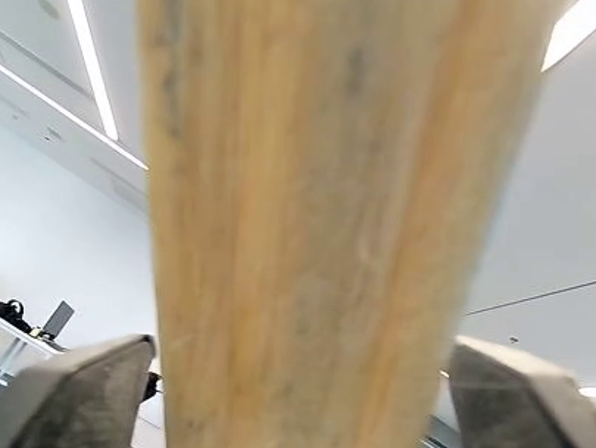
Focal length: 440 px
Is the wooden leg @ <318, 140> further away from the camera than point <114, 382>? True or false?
False
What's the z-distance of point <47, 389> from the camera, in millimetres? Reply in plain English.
From the lens, point <47, 389> is about 65 millimetres away.
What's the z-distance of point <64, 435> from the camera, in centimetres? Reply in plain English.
Measured from the camera, point <64, 435> is 6.2 centimetres away.
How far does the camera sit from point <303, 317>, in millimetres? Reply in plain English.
The range from the camera to point <303, 317> is 61 millimetres.
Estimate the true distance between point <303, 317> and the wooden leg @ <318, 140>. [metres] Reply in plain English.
In the real scene, point <303, 317> and the wooden leg @ <318, 140> are separated by 0.024 metres, point to point.
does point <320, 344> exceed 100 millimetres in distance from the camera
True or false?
False
